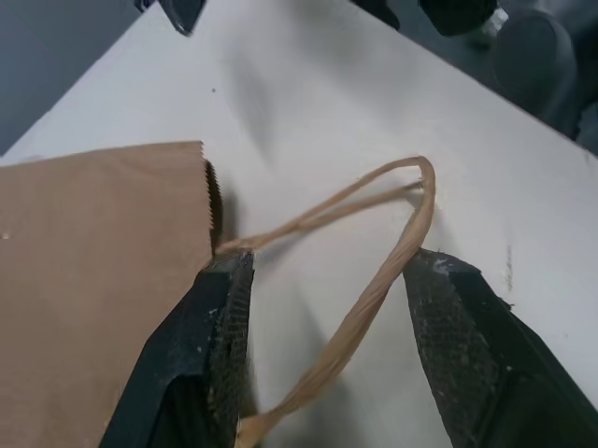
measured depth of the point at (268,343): 144 millimetres
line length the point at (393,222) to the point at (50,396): 132 millimetres
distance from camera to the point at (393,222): 141 millimetres
